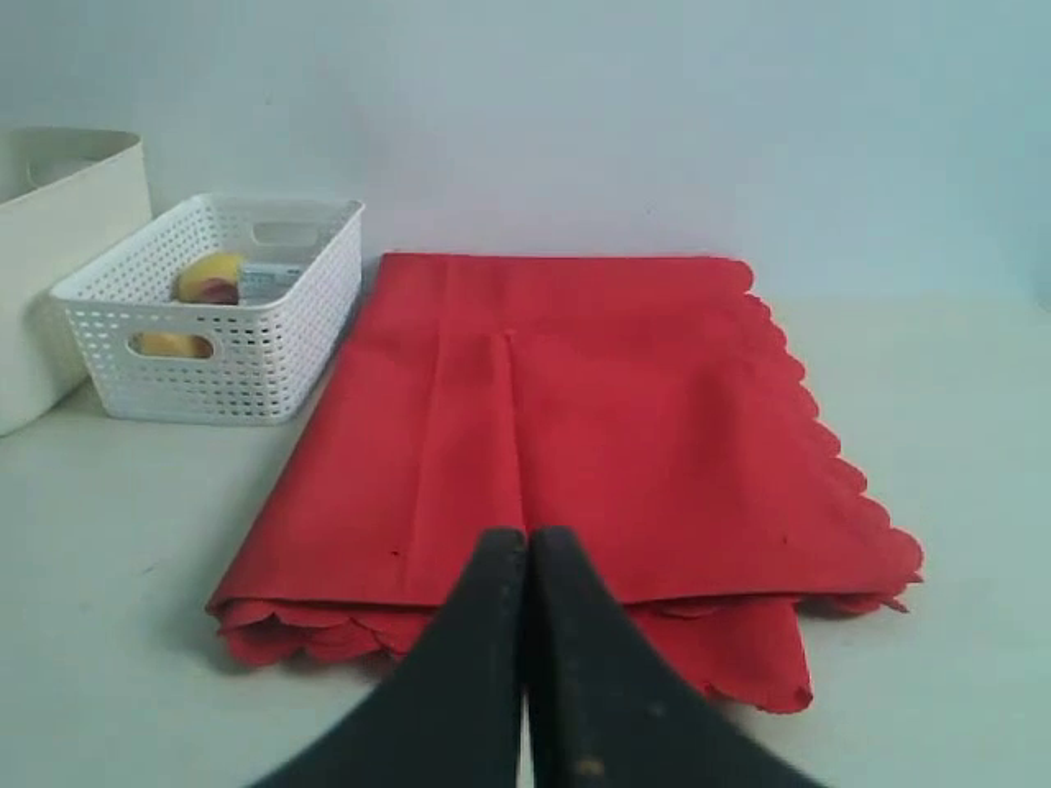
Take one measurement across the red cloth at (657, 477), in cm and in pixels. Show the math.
True size ≈ 33.1 cm
Endpoints: (296, 445), (870, 496)
Apparent size = sqrt((870 - 296)^2 + (496 - 445)^2) = 576 px
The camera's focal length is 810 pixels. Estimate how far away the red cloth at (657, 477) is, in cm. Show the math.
Depth = focal length * true size / apparent size = 810 * 33.1 / 576 = 46.5 cm
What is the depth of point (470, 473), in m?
0.45
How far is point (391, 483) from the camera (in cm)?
44.6
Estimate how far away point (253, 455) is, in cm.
49.8
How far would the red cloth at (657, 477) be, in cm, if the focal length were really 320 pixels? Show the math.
Depth = focal length * true size / apparent size = 320 * 33.1 / 576 = 18.4 cm
